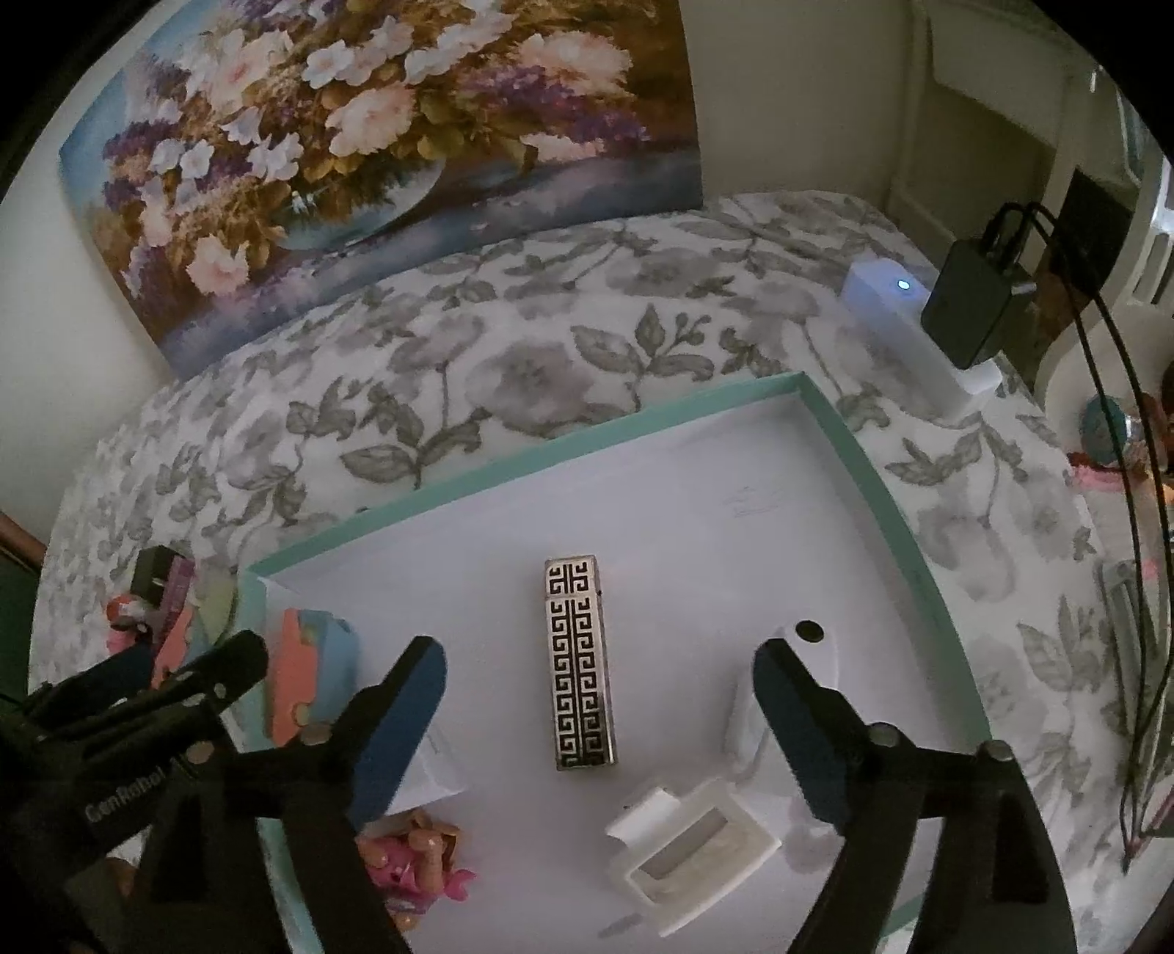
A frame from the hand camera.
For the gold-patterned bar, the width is 2.0 cm.
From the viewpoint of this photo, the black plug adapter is 16.2 cm away.
